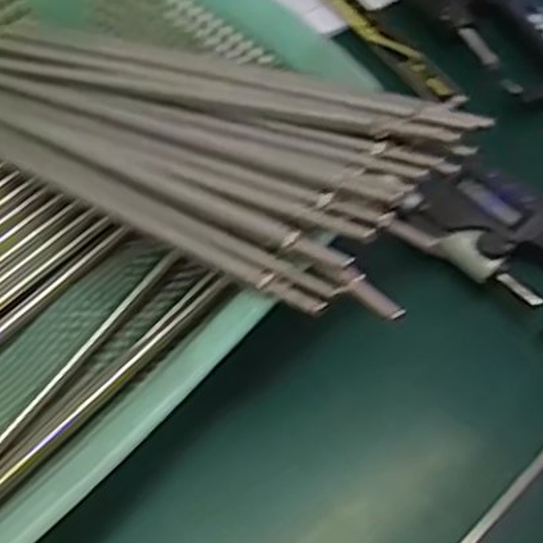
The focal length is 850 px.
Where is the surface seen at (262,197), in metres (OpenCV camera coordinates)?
(-0.004, -0.027, 0.314)

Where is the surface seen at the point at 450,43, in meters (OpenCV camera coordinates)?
(0.091, -0.118, 0.453)

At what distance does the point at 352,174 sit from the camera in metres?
0.309

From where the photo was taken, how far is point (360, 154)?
0.315m

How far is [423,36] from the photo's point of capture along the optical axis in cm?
45.6

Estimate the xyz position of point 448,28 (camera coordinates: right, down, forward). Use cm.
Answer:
(9.0, -12.5, 45.4)

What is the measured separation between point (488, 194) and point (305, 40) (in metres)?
0.109

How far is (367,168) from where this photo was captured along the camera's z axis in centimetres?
31.0

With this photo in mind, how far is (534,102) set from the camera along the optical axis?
1.442 ft

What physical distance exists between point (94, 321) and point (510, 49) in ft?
0.846

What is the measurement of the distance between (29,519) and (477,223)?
23.0cm

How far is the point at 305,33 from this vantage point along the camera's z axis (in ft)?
1.175

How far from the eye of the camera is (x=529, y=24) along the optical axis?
0.458 m

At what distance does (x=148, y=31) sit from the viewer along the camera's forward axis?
0.407m

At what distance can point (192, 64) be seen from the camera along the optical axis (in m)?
0.371

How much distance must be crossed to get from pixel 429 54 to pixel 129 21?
0.518 ft

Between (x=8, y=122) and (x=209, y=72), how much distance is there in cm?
9.2
